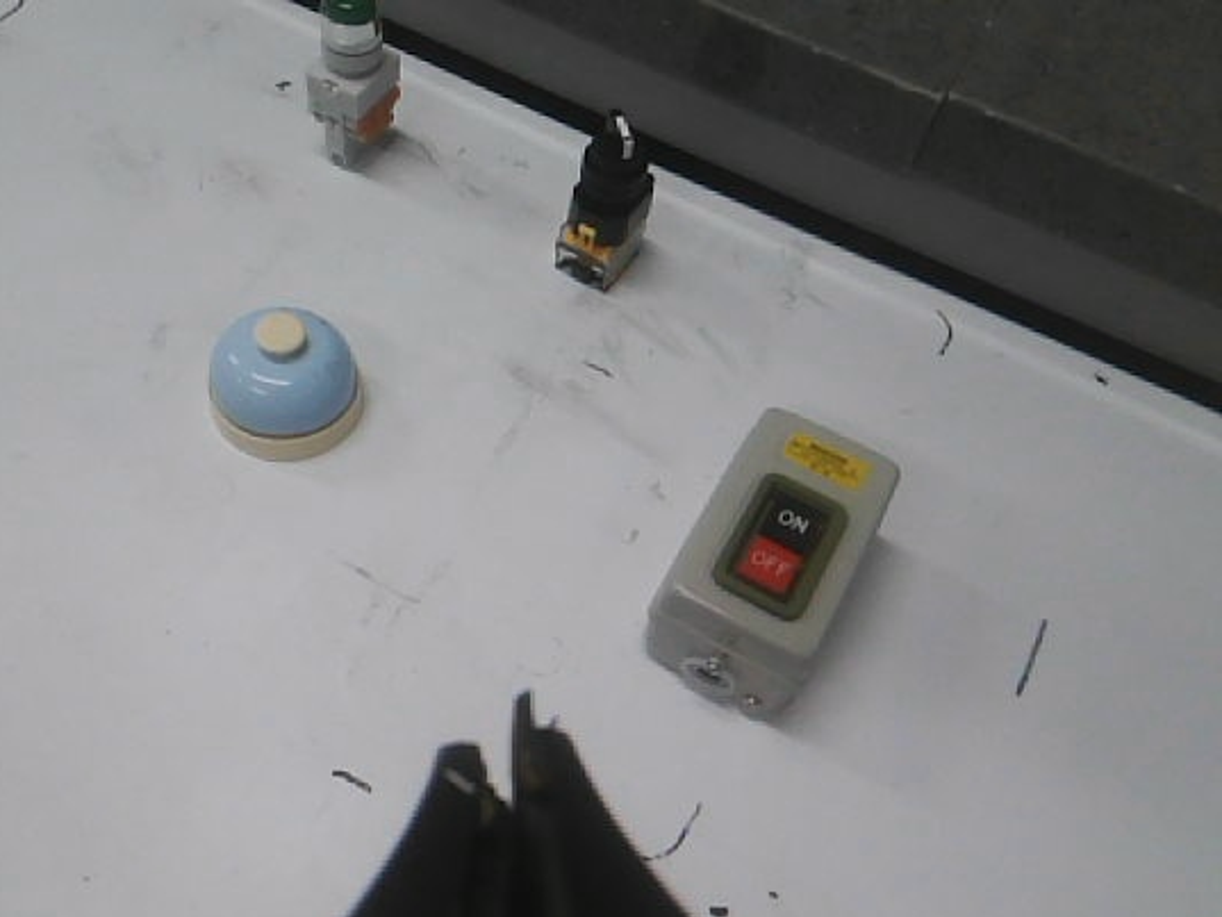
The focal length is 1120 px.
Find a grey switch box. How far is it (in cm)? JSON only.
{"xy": [758, 579], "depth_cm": 37.8}
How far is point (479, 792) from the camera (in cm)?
9.8
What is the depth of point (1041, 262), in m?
0.504
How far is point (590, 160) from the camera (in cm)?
47.2
